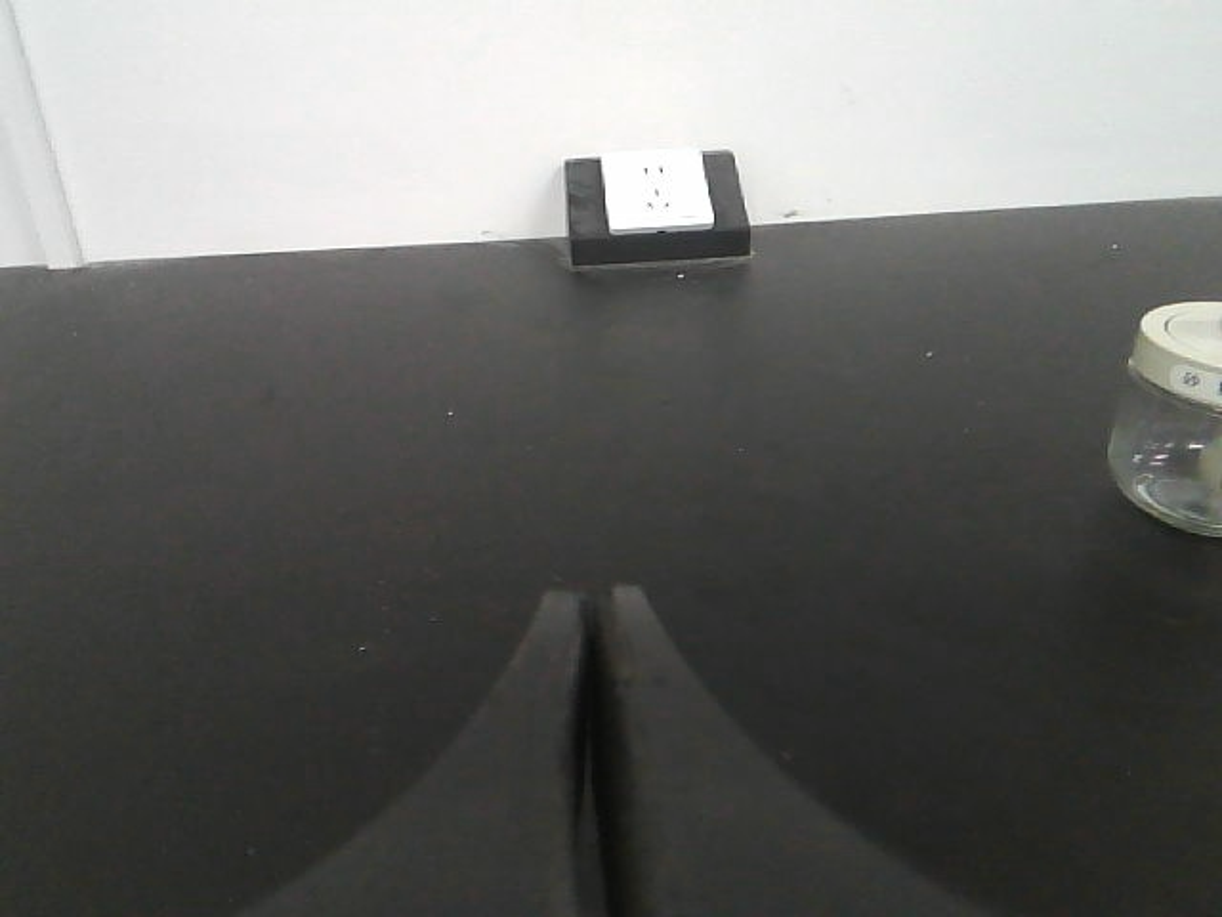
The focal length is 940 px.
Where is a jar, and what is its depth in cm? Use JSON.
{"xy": [1171, 421], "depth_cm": 38.4}
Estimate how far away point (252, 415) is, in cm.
53.3
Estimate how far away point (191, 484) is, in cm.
46.7
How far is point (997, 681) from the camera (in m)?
0.327
